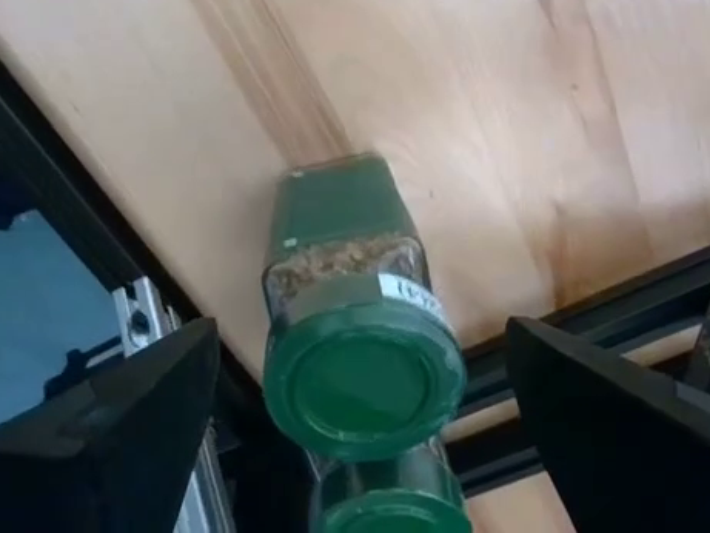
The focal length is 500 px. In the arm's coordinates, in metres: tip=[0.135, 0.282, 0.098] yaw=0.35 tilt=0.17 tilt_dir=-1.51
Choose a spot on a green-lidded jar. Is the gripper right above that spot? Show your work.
Green-lidded jar: at (362, 381)
Spot straight below the gripper: (369, 340)
Gap right in the image: about -0.001 m
Gap up in the image: about -0.009 m
Image right, in the arm's axes = (cos(yaw), sin(yaw)) = (cos(0.35), sin(0.35)) = (0.939, 0.343)
Image up, in the arm's axes = (-sin(yaw), cos(yaw)) = (-0.343, 0.939)
Move = gap right * image right + gap up * image up = -0.001 * (0.939, 0.343) + (-0.009) * (-0.343, 0.939) = (0.002, -0.009) m
Target = tip + move = (0.135, 0.282) + (0.002, -0.009) = (0.137, 0.273) m
Length of the move = sqrt(0.002^2 + (-0.009)^2) = 0.009 m
Lined up (within 0.02 m)? 0.009 < 0.02, so yes
